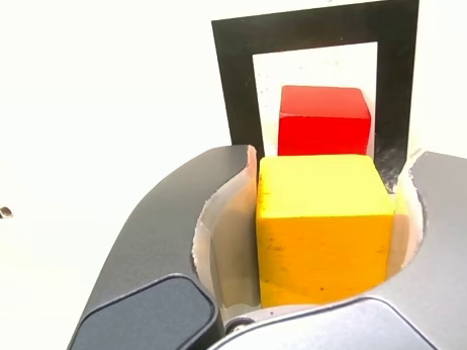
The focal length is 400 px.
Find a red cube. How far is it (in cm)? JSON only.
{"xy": [323, 119], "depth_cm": 17.1}
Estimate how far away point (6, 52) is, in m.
0.209
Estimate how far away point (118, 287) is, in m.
0.073
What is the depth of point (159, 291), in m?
0.071
